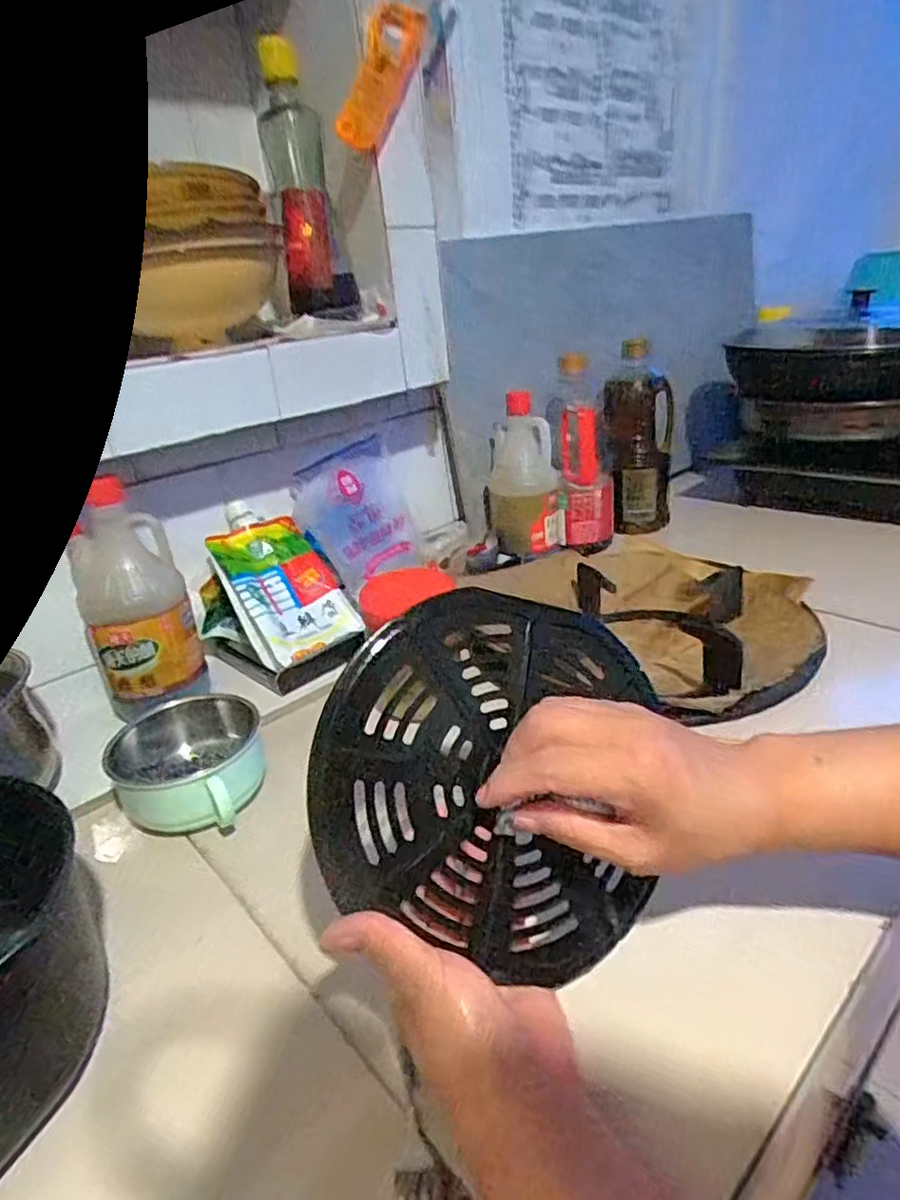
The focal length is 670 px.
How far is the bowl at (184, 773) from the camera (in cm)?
49.0
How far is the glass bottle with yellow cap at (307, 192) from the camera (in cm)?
62.9
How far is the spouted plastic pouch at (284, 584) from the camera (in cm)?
67.5
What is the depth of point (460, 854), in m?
0.339
